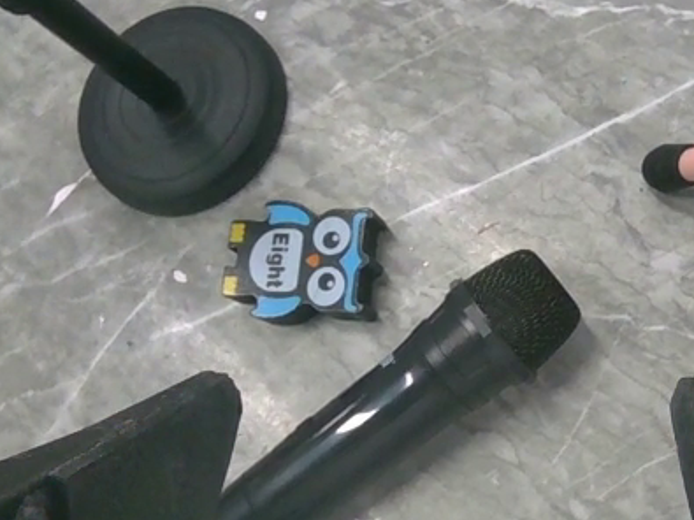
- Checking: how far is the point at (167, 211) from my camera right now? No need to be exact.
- 40 centimetres
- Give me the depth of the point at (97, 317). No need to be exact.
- 40 centimetres
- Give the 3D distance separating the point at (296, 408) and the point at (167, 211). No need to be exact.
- 12 centimetres
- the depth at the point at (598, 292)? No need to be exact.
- 31 centimetres
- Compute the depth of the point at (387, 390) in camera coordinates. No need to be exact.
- 30 centimetres
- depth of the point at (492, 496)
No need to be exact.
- 31 centimetres
